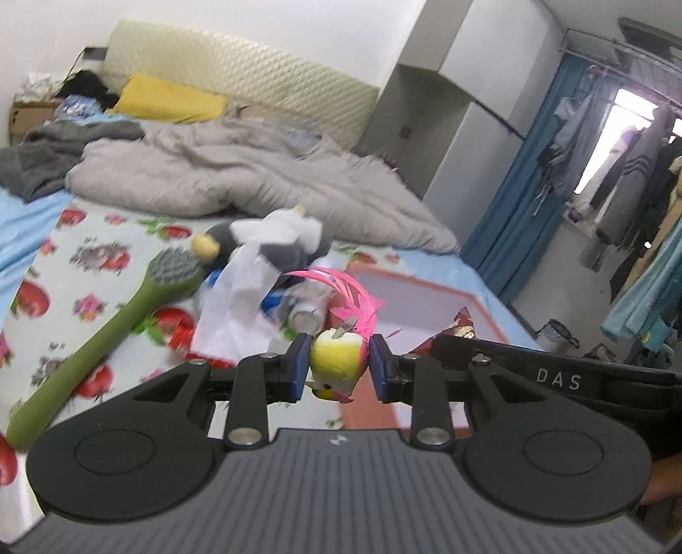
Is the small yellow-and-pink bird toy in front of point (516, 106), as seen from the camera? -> yes
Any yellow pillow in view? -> yes
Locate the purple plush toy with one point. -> purple plush toy not found
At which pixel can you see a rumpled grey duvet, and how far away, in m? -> (256, 171), 0.781 metres
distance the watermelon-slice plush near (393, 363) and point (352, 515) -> watermelon-slice plush not found
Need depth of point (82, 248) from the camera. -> 0.454 metres
